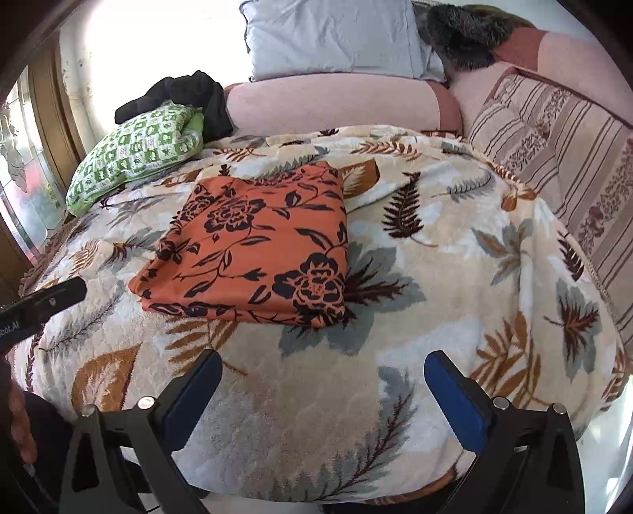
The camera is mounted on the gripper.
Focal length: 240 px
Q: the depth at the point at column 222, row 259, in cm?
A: Roughly 24.0 centimetres
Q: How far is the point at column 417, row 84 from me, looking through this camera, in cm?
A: Roughly 53.9 centimetres
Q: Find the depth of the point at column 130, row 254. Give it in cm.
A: Roughly 33.1 centimetres
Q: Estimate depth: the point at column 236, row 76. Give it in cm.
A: Roughly 60.7 centimetres
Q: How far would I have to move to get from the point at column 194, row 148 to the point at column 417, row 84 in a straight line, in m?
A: Roughly 0.693 metres
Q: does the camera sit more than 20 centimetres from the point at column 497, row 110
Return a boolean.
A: True
